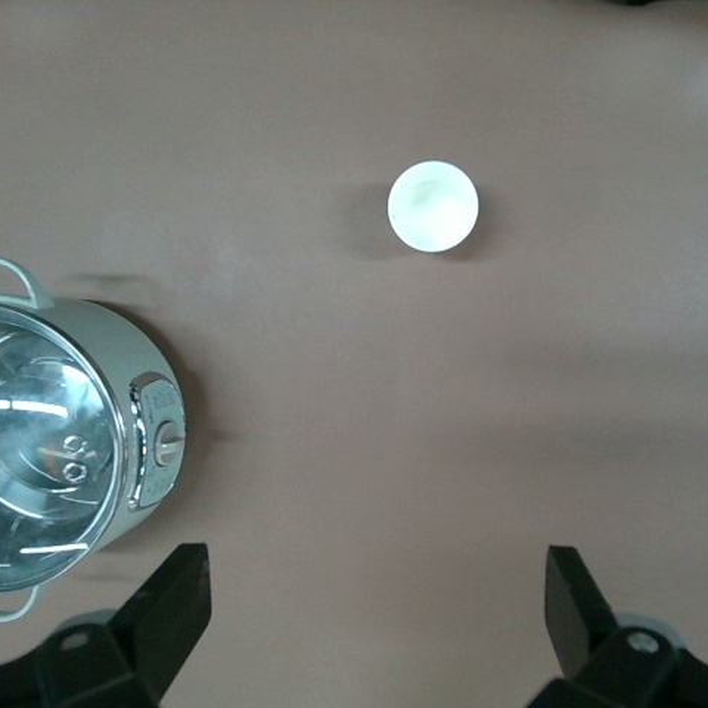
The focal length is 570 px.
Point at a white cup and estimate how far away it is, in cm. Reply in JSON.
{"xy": [432, 198], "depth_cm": 52.2}
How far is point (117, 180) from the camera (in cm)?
57.6
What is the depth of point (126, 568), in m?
0.609
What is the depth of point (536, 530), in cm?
59.9
